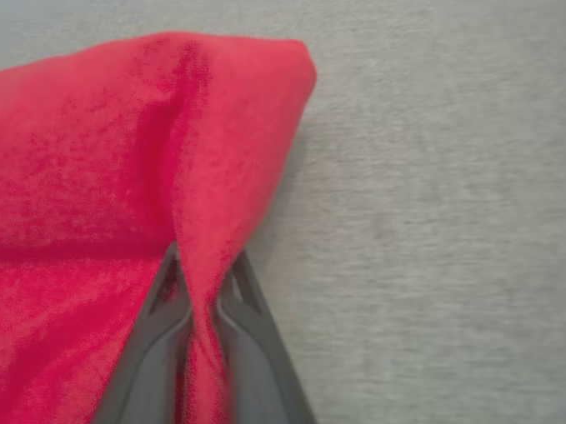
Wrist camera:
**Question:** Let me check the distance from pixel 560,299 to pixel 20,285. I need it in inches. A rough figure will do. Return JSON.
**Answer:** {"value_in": 5}

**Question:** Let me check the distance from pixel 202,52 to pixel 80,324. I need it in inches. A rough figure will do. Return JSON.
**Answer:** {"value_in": 3}

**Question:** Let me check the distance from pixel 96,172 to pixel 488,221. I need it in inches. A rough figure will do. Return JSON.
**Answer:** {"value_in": 4}

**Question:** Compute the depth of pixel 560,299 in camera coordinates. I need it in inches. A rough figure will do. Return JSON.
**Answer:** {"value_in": 4}

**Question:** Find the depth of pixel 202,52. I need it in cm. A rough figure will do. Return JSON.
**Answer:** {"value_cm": 10}

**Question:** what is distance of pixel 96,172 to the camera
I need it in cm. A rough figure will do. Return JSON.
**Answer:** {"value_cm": 10}

